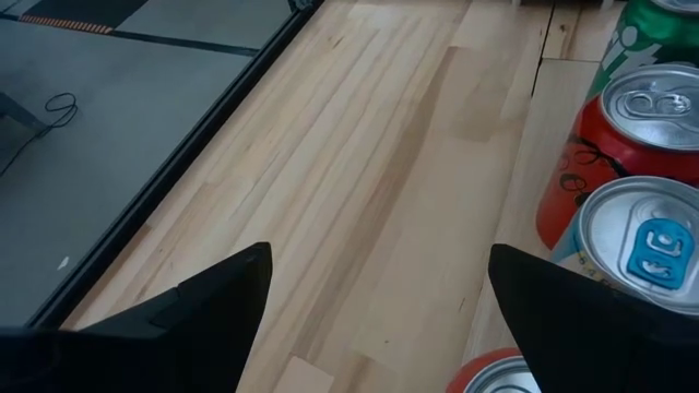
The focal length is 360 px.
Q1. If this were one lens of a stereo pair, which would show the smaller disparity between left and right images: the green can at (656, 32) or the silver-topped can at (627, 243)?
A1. the green can

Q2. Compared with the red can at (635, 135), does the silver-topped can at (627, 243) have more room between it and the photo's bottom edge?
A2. no

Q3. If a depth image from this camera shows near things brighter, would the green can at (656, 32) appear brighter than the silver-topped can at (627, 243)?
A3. no

